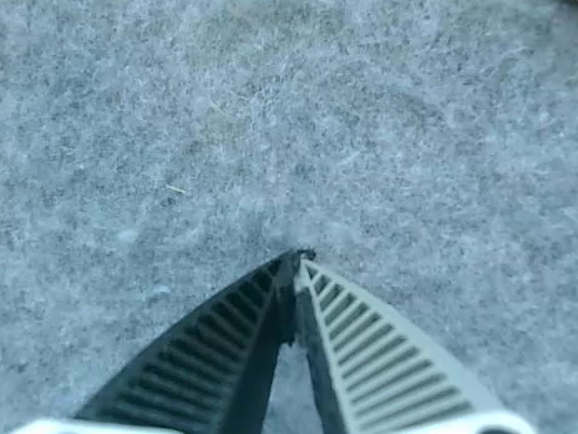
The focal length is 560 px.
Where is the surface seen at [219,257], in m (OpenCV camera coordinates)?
(-0.018, 0.010, 0.144)

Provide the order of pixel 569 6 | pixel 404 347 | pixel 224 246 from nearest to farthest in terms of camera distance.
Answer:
pixel 404 347 < pixel 569 6 < pixel 224 246

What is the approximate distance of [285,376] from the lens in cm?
13.7

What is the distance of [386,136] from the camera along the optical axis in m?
0.133

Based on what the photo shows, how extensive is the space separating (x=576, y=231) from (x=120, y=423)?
0.097 meters

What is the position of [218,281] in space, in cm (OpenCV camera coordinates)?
(-1.8, 1.6, 14.4)

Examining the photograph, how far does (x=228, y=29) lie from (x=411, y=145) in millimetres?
57

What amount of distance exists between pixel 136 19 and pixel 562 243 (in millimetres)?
122

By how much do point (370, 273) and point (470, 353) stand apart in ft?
0.092

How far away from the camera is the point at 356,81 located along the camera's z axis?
0.135 m

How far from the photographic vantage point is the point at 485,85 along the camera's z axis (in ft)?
0.415

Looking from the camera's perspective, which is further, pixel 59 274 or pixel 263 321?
pixel 59 274

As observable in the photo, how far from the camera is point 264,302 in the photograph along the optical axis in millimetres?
116

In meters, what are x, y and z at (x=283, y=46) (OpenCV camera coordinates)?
(-0.001, -0.043, 0.141)

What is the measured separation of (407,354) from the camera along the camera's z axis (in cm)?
9.2

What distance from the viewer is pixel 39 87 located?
162mm

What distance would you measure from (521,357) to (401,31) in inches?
3.11

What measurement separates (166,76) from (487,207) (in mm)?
89

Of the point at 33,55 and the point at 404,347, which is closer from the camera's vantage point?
the point at 404,347

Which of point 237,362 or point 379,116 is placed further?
point 379,116

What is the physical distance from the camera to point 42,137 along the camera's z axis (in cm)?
16.1

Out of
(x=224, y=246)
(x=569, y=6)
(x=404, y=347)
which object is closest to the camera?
(x=404, y=347)

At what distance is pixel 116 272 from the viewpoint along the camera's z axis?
0.153 metres
